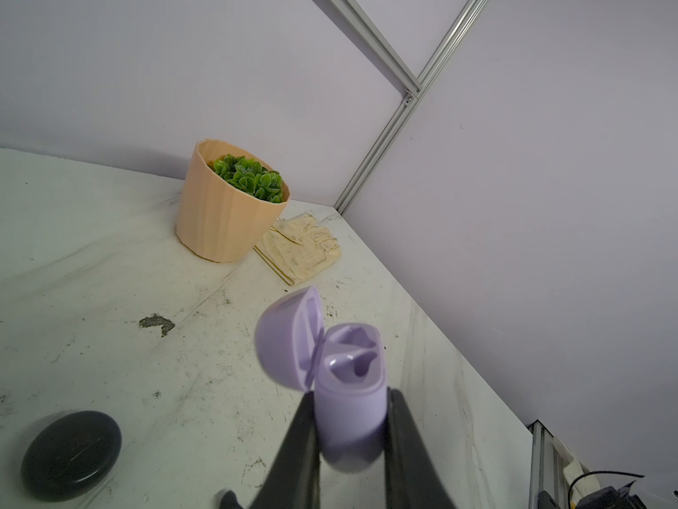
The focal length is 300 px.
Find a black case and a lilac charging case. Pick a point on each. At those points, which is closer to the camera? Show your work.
Black case: pixel (70, 455), depth ≈ 19.4 cm
Lilac charging case: pixel (350, 368), depth ≈ 8.5 cm
Compare the depths: 8.5 < 19.4
Answer: lilac charging case
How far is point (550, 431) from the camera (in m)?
0.67
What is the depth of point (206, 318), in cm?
35.5
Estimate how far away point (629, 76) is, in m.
0.60
